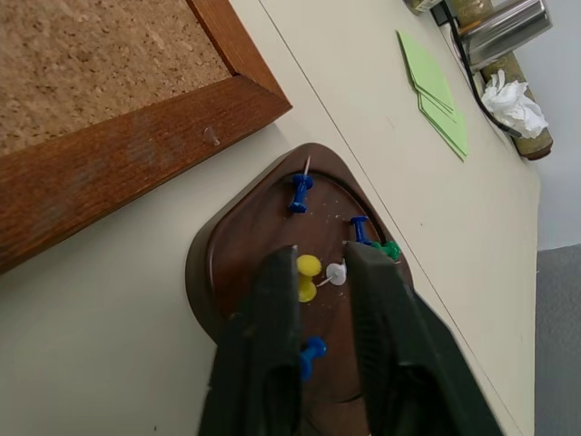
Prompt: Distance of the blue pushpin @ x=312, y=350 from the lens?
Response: 11.2 centimeters

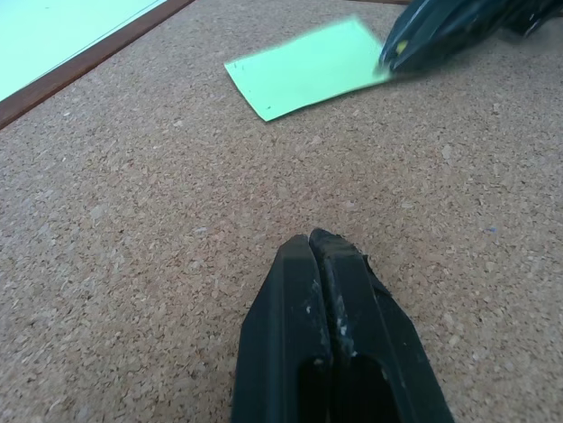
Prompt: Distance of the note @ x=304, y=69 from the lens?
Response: 17.9 centimeters

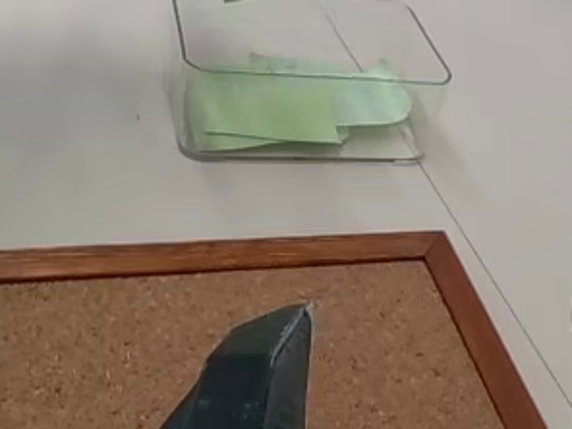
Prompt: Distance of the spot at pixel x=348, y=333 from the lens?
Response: 31.4 centimeters

